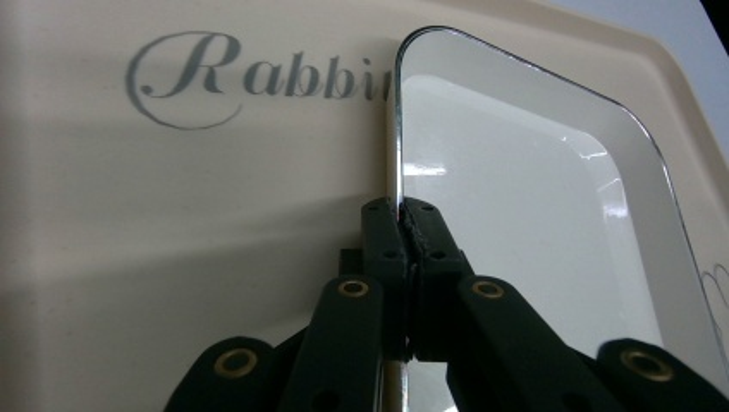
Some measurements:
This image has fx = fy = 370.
**Question:** Locate the white square enamel dish with one point. Write "can't see it" for anything that's not in the picture.
**Answer:** x=514, y=213

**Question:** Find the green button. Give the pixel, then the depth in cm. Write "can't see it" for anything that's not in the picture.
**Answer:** can't see it

**Question:** What's the difference between how far pixel x=576, y=76 is and how far pixel x=85, y=122 is from the camera? Tell me briefly.
**Answer:** 12.7cm more distance.

